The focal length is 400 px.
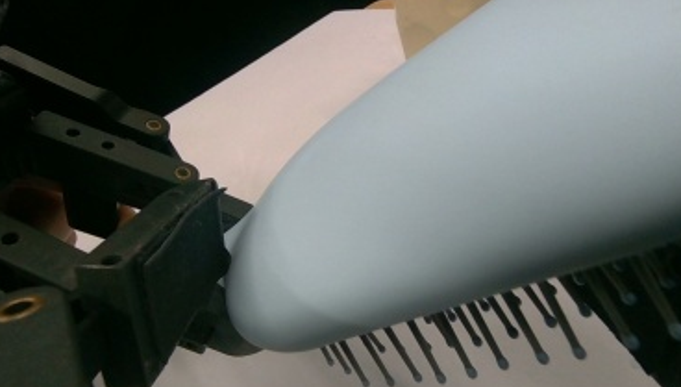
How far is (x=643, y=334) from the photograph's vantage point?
0.070m

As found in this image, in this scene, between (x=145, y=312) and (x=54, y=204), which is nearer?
(x=145, y=312)

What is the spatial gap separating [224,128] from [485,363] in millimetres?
336

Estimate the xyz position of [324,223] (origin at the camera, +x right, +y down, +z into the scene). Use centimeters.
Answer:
(-0.3, 0.5, 7.2)

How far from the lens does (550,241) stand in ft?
0.171

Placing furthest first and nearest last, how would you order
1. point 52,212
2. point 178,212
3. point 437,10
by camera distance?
1. point 437,10
2. point 52,212
3. point 178,212

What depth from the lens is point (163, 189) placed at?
0.127 meters

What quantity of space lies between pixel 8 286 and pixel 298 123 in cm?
28.5

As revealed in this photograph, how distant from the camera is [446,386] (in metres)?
0.151

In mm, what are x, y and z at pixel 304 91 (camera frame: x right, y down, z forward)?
(-37, -105, 417)

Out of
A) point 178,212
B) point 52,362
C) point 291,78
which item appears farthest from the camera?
point 291,78

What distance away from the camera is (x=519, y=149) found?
0.051 metres

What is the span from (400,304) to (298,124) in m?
0.310

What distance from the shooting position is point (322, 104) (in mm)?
377

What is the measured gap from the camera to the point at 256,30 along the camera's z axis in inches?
38.86

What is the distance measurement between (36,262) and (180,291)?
0.048m

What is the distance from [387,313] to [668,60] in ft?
0.169

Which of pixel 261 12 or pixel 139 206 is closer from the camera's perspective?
pixel 139 206

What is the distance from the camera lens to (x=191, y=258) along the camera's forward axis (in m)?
0.074

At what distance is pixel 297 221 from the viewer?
0.253 feet

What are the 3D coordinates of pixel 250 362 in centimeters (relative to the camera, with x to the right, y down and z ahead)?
(-4.2, 7.8, 18.9)

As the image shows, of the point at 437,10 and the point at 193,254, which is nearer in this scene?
the point at 193,254

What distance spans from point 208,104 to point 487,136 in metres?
0.473
